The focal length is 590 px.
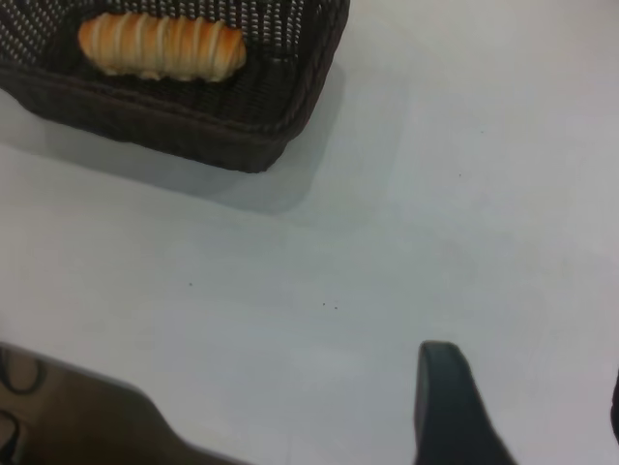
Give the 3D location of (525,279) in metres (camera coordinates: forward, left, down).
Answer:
(0.481, -0.180, 0.034)

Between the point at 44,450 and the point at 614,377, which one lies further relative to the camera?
the point at 44,450

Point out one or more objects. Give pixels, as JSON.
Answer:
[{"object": "basket", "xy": [289, 107]}]

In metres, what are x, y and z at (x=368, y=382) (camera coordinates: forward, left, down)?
(0.432, -0.047, 0.106)

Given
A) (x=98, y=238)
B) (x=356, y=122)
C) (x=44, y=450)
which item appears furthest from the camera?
(x=44, y=450)

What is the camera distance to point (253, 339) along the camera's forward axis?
0.445 metres

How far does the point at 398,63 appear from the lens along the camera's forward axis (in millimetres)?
598

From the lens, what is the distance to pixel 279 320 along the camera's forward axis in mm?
453

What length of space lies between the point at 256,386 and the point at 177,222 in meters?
0.155

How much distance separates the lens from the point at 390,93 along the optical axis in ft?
1.895

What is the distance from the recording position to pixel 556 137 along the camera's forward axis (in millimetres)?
558

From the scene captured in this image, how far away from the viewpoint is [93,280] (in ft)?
1.519

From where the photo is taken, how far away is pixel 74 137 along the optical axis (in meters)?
0.532

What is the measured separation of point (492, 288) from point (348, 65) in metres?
0.267

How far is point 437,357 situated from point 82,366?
14.64 inches

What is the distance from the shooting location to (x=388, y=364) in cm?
43.9

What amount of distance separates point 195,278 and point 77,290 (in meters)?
0.090
